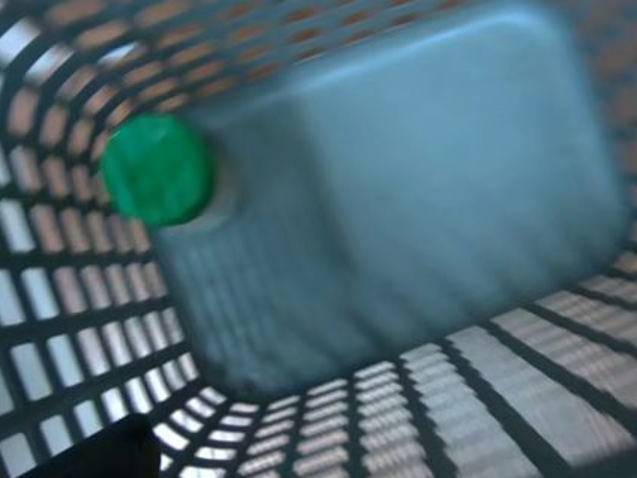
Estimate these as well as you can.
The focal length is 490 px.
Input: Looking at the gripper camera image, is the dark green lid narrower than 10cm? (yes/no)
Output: Yes.
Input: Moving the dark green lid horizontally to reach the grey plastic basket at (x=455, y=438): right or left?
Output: right
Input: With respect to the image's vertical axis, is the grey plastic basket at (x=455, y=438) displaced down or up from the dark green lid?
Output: down
